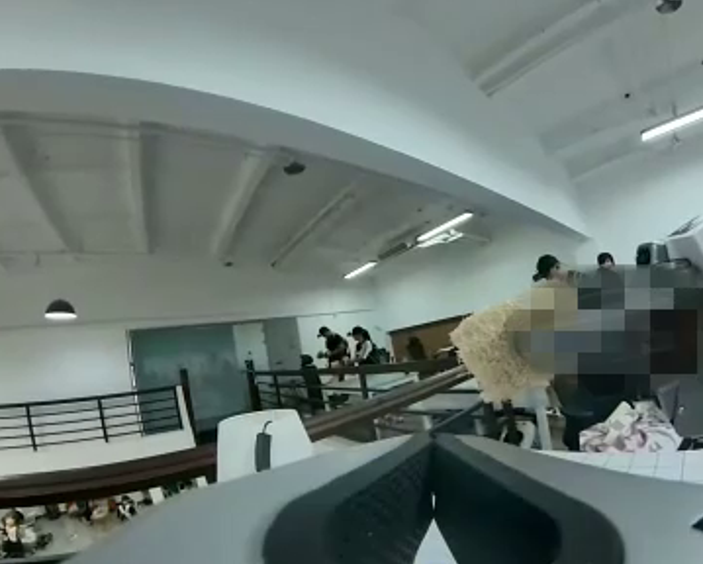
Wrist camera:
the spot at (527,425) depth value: 1729 mm
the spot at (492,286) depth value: 5042 mm
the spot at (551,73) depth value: 2302 mm
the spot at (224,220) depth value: 4941 mm
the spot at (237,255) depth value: 6342 mm
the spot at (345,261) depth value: 6642 mm
